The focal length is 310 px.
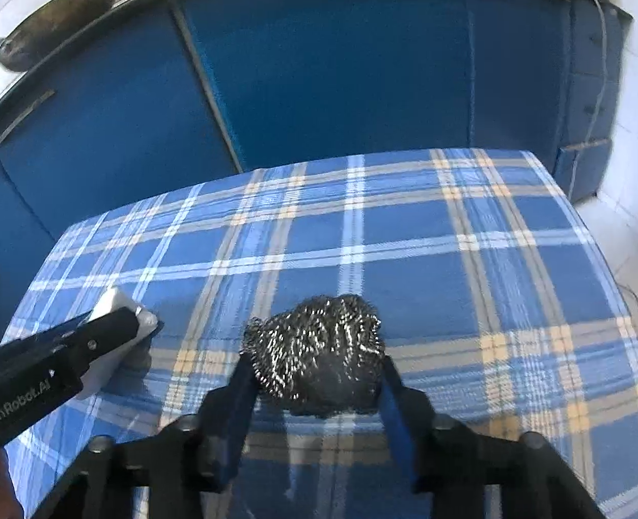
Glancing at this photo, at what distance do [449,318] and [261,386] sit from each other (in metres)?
0.089

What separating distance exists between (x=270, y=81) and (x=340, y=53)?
11.7 cm

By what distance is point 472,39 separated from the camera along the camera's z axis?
42.2 cm

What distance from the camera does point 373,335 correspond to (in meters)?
0.104

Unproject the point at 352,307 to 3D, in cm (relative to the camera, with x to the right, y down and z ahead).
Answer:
(1.2, 1.7, 11.1)

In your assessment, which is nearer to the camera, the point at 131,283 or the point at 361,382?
the point at 361,382

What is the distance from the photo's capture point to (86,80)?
30.2 centimetres

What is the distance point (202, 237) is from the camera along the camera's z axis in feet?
0.735

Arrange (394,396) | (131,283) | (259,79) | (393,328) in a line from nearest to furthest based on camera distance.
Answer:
(394,396), (393,328), (131,283), (259,79)

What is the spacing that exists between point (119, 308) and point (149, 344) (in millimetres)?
32

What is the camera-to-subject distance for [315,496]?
9.4cm

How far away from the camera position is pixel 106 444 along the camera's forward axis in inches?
2.32

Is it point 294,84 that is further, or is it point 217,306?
point 294,84

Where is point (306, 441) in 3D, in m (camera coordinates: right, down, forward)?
(-0.005, 0.073, 0.111)

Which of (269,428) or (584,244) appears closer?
(269,428)

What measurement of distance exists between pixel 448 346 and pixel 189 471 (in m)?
0.113

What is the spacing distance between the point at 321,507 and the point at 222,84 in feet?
1.576

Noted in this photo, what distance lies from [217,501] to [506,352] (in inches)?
5.57

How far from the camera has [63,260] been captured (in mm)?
280

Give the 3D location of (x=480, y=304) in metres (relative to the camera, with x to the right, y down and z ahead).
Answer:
(0.078, 0.020, 0.136)

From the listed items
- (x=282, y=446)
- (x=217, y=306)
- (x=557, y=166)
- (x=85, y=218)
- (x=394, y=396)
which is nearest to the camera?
(x=394, y=396)

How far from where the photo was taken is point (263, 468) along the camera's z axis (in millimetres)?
106

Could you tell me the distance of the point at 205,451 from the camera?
6.5cm
